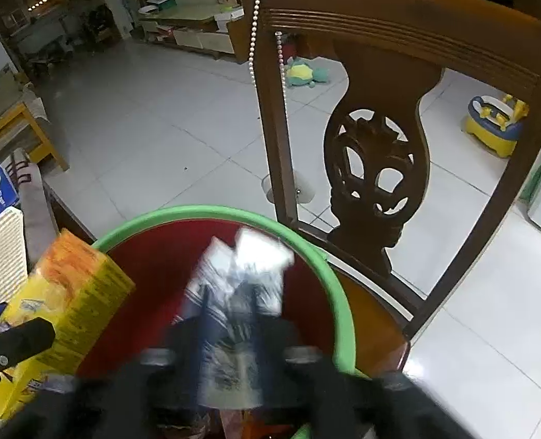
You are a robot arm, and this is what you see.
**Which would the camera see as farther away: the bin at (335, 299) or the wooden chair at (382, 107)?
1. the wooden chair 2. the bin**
1. the wooden chair

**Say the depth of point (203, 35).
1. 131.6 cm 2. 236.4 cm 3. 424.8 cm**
2. 236.4 cm

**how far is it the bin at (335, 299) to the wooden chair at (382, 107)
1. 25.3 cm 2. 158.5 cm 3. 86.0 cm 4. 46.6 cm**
1. 25.3 cm

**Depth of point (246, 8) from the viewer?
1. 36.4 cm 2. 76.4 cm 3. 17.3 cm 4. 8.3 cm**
1. 36.4 cm

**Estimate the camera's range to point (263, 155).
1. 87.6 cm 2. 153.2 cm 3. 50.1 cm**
2. 153.2 cm

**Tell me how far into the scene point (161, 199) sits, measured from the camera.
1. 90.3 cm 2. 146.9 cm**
2. 146.9 cm

